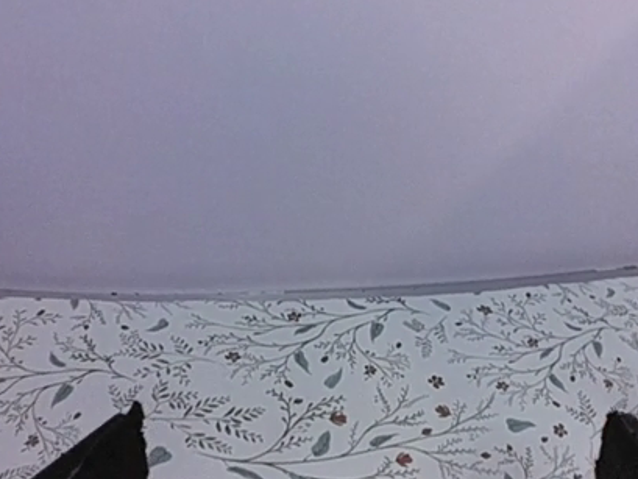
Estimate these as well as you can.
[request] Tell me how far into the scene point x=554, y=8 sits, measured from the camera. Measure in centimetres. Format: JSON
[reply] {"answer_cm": 50.0}
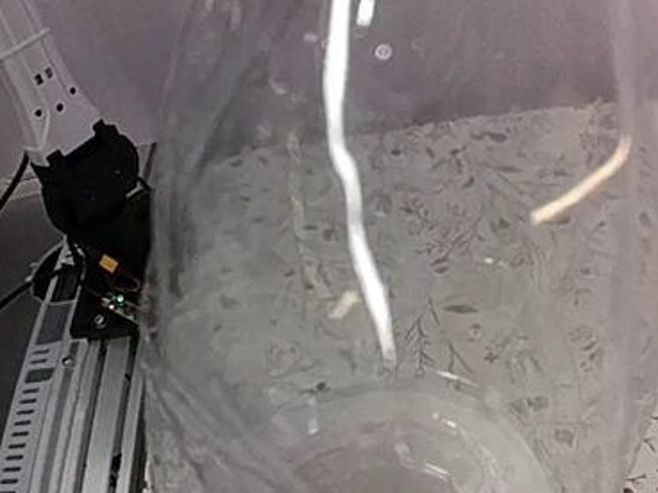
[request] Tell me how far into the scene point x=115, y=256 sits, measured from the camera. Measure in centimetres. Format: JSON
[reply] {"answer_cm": 53.4}
